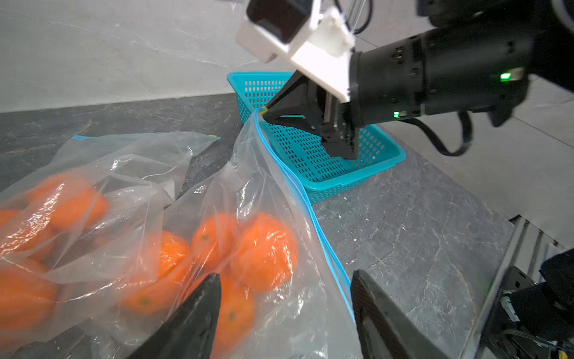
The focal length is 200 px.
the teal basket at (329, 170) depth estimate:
46.1 centimetres.
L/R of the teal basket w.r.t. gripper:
Right.
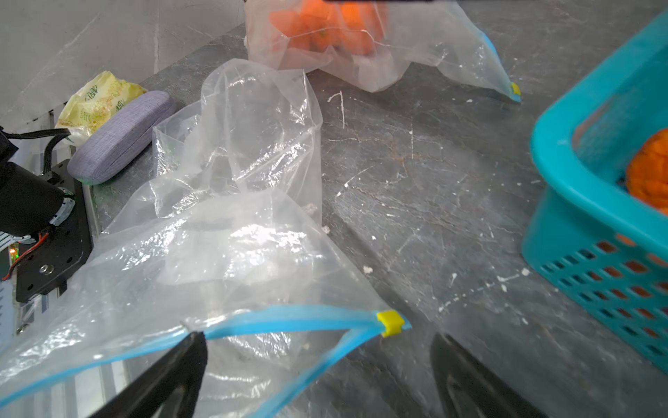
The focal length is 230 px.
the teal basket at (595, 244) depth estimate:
10.8 centimetres.
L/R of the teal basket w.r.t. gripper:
Right.
